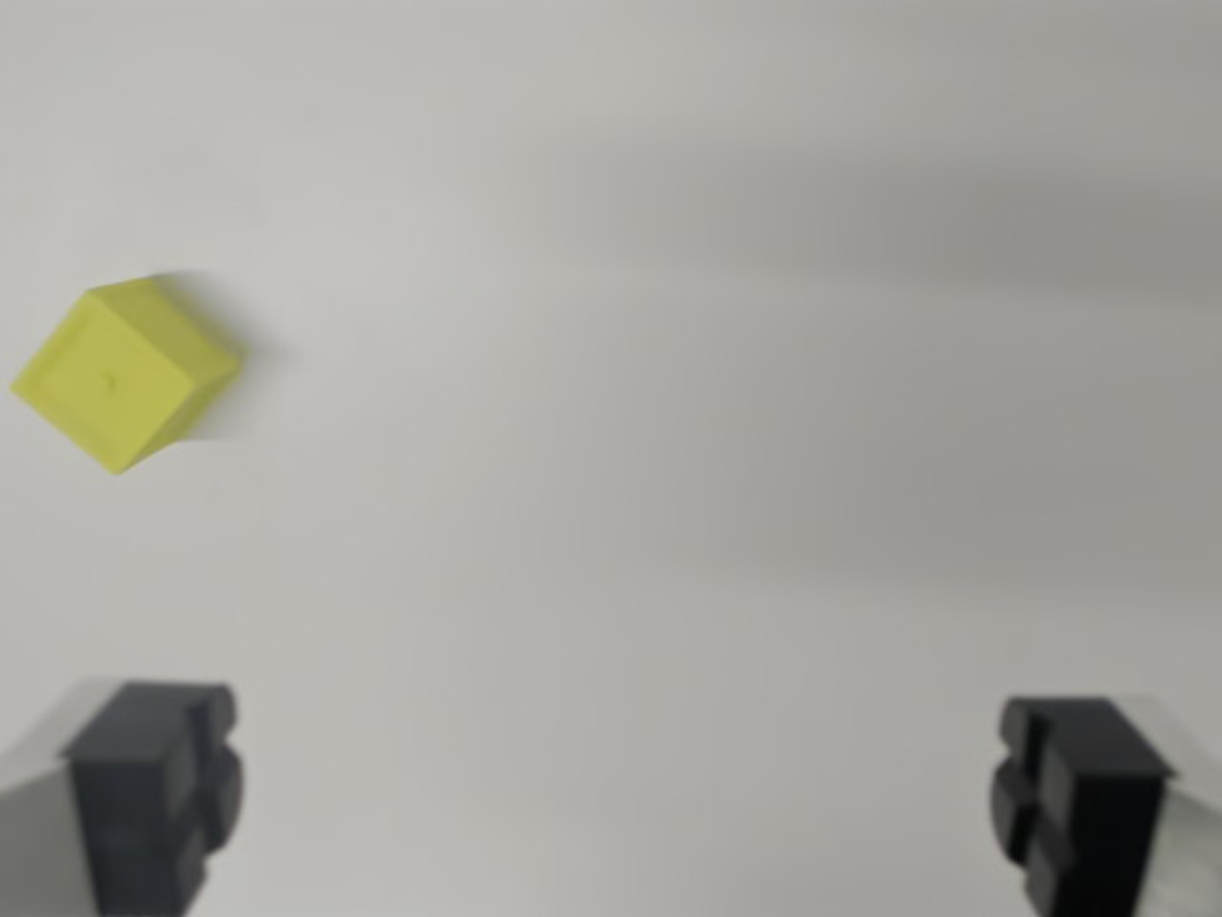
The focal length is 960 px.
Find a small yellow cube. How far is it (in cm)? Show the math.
Pixel: (125, 373)
Opposite edges: (71, 439), (194, 296)
Apparent size = √((194 - 71)² + (439 - 296)²) = 189 px
Physical size ≈ 8.2 cm
Depth = focal length · physical size / apparent size = 960 · 8.2 / 189 = 41.7 cm
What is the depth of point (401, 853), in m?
0.504
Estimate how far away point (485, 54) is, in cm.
40.4
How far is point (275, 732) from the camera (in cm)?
48.4
